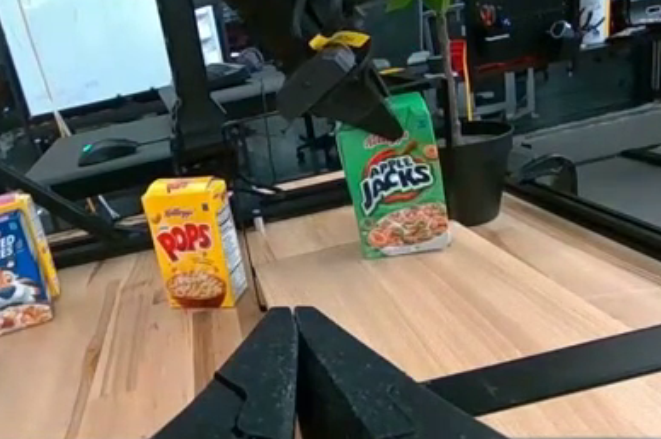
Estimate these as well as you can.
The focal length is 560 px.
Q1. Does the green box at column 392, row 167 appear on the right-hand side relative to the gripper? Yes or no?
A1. Yes.

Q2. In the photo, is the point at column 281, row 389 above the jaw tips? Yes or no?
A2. No.

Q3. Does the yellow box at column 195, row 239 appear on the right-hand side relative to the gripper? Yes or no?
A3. No.

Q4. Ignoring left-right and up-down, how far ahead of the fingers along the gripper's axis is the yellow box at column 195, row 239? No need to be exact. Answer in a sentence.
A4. The forward offset of the yellow box at column 195, row 239 from the gripper's fingertips along the gripper's axis is 41 cm.

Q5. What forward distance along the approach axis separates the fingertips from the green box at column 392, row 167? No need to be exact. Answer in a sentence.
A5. The fingertips would come level with the green box at column 392, row 167 after a forward move of 36 cm.

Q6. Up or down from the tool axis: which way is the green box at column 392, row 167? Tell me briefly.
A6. The gripper should go down.

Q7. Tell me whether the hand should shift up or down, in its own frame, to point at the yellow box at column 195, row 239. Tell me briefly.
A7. The gripper should go down.

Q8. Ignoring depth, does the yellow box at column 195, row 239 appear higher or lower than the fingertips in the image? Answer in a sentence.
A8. The yellow box at column 195, row 239 is higher in the image.

